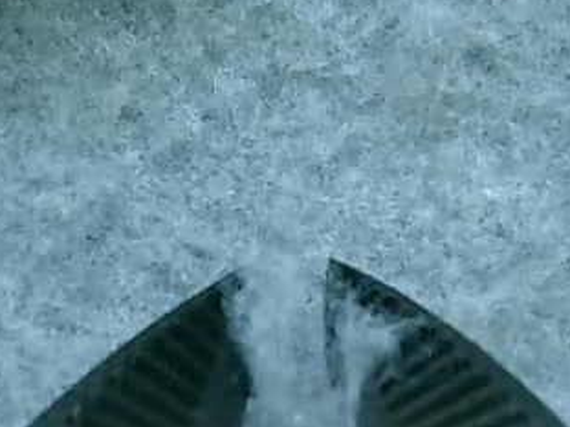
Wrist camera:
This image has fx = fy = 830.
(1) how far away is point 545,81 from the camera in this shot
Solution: 0.137 metres from the camera.
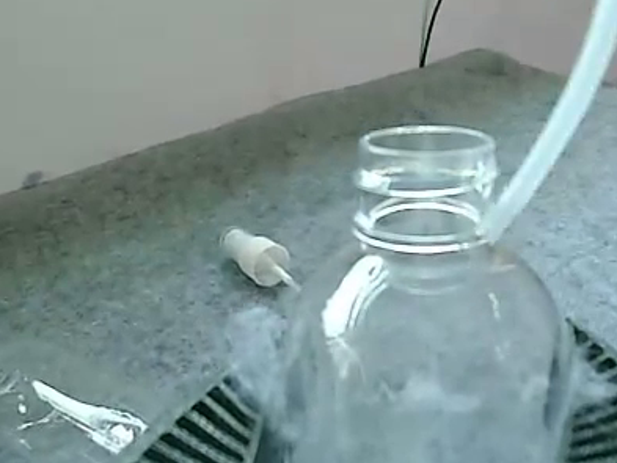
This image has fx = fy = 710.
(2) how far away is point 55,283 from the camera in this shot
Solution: 0.430 metres from the camera.
